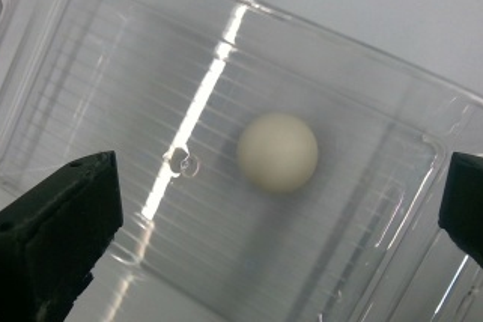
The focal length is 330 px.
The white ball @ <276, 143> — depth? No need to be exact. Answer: 7in
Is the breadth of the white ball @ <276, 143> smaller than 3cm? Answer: no
